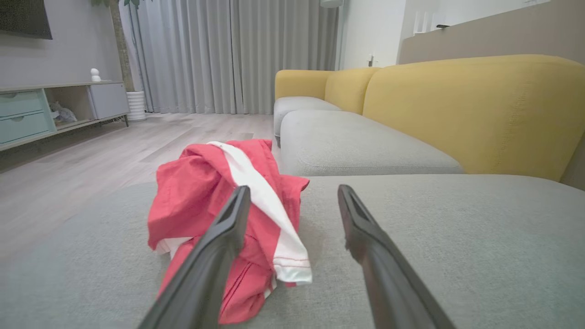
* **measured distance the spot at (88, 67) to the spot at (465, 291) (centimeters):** 343.1
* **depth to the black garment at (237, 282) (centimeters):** Black garment not visible
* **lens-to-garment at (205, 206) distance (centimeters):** 23.7
